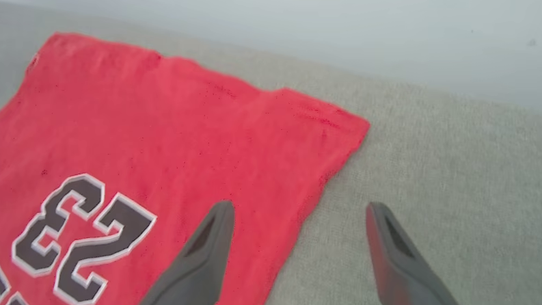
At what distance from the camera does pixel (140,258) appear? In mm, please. Roughly 250 mm.
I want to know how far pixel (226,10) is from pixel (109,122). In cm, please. Roughly 21.7 cm.
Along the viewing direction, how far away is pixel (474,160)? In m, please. Roughly 0.239 m.
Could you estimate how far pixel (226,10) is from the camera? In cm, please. Roughly 43.8 cm.
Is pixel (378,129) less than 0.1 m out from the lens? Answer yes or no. No.
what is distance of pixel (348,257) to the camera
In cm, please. Roughly 22.3 cm.
